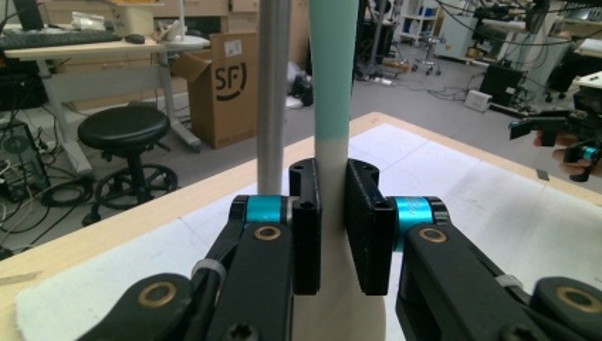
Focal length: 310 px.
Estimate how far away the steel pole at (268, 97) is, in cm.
19.2
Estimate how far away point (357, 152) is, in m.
0.676
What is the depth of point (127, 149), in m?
1.087
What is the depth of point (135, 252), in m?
0.397
